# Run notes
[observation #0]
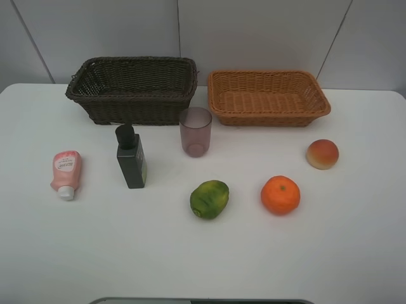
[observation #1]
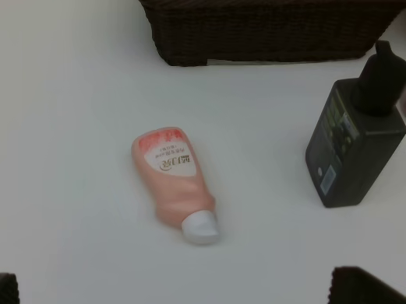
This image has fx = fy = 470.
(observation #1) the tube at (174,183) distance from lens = 40 centimeters
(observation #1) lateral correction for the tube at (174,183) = right by 1 centimeter
